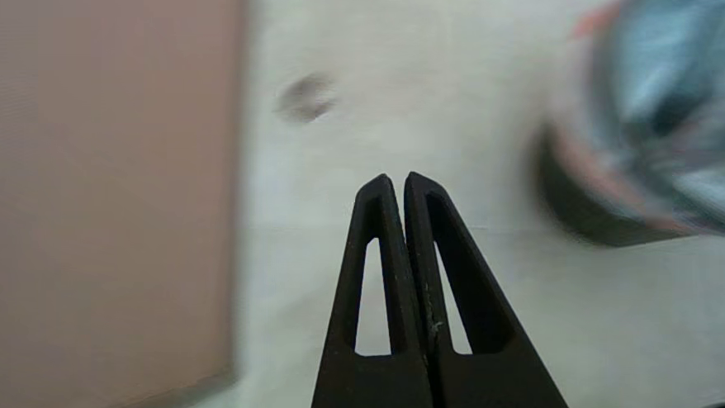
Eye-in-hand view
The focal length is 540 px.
### In this picture, how far from the camera is the spot at 172,173?
0.516m

### Give me the range from the camera to the spot at 613,337.
0.666m

### distance from camera to the spot at 593,222?
0.615m

### What is the depth value of the spot at 525,209?
0.699m

### the camera and the spot at 627,395 less than 1.1m apart? Write 1 for yes and 0 for no.
1

### The spot at 668,404 is it farther from camera than the spot at 172,104? Write 1 for yes and 0 for no.
1

### How far would I have to move to get from the spot at 172,173 to the spot at 668,404 in a straight line?
0.635m

### I'm wondering how far the spot at 613,337 is from the spot at 627,395.
0.070m

